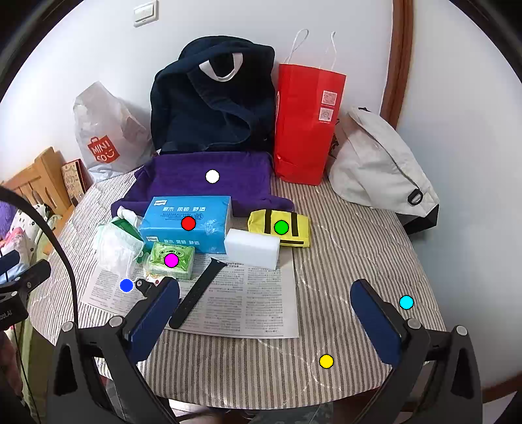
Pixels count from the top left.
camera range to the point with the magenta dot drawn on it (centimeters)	28.6
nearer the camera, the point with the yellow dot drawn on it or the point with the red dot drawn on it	point with the yellow dot drawn on it
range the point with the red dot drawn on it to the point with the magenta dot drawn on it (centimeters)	6.3
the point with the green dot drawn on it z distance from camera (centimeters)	35.7
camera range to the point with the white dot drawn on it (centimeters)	48.8
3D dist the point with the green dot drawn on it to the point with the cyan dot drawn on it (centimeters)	27.6
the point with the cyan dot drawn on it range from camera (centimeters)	27.1
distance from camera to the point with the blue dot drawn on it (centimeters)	27.6
